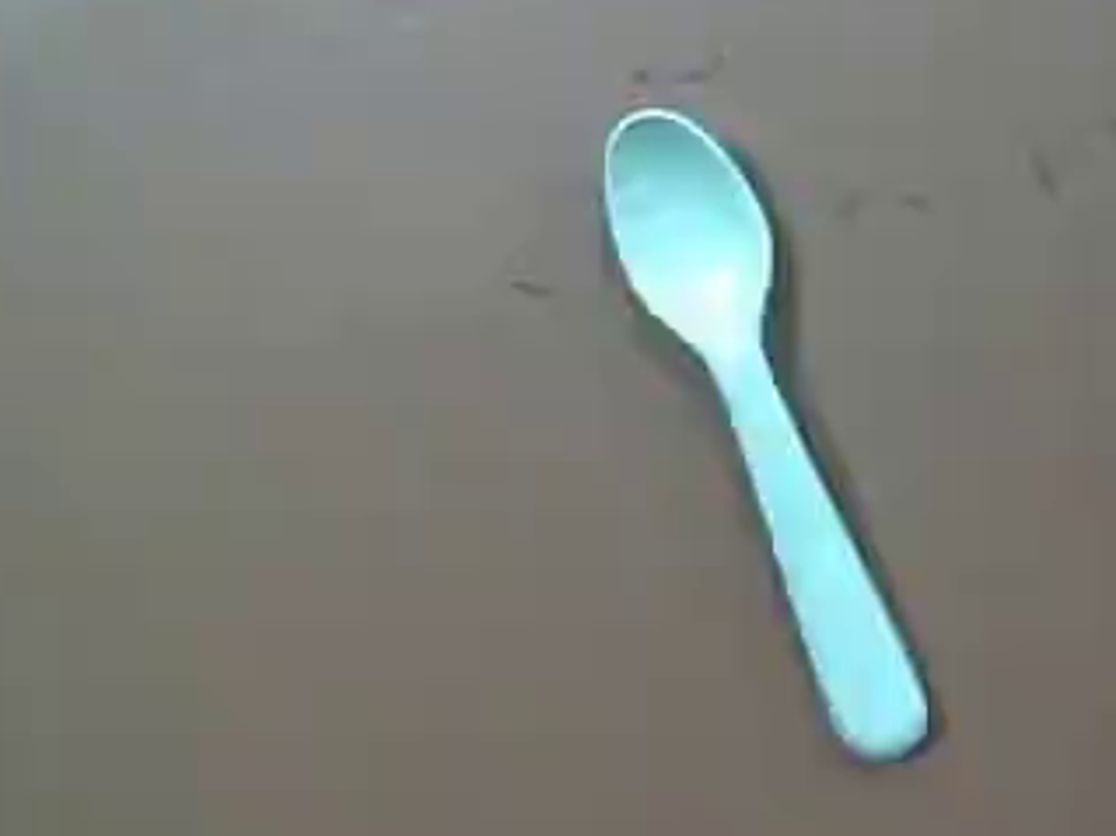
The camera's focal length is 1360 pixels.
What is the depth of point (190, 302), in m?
0.324
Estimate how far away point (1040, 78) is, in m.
0.275
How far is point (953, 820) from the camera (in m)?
0.313
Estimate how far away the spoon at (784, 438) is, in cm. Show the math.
Actual size ≈ 15.3 cm
Endpoints: (637, 114), (923, 741)
Size in the image = √((923 - 637)² + (741 - 114)²) = 689 px
Depth = focal length × actual size / size in the image = 1360 × 15.3 / 689 = 30.2 cm
